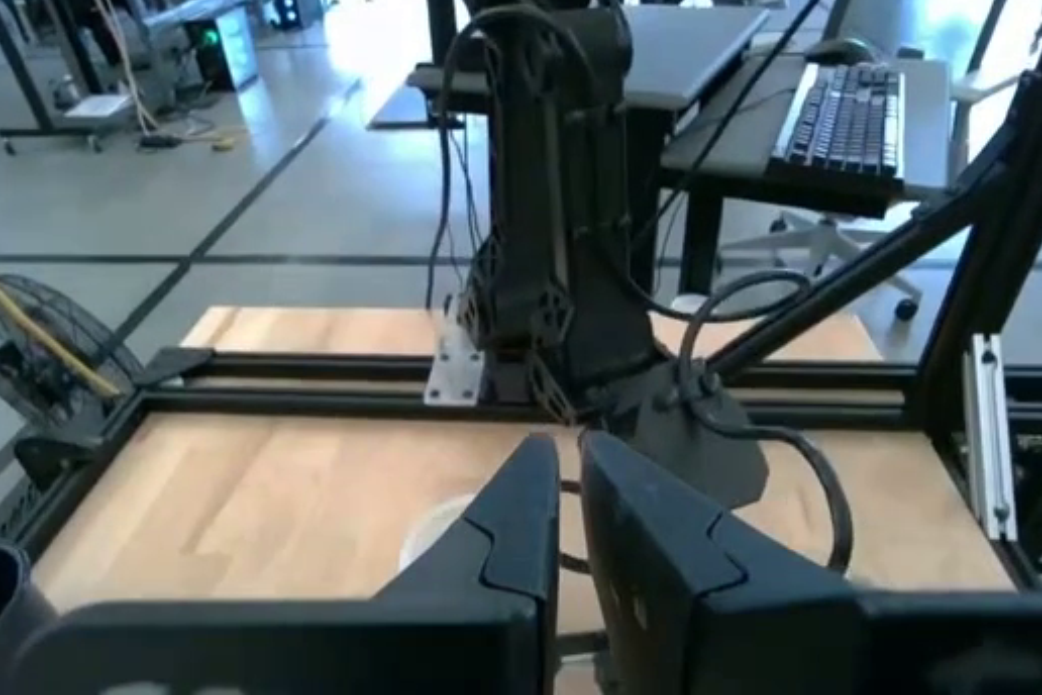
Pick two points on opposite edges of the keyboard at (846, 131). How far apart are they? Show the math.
Actual span: about 15.5 cm
Endpoints: (782, 131), (901, 131)
Apparent span = 901 - 782 = 119 px
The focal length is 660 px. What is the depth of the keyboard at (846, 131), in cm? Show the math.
Distance from the camera = focal length * actual span / apparent span = 660 * 15.5 / 119 = 86.0 cm
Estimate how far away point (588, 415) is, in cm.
37.4
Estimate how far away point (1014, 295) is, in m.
0.482
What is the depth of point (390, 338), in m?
0.718
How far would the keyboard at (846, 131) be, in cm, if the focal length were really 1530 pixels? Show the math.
Distance from the camera = focal length * actual span / apparent span = 1530 * 15.5 / 119 = 199.3 cm
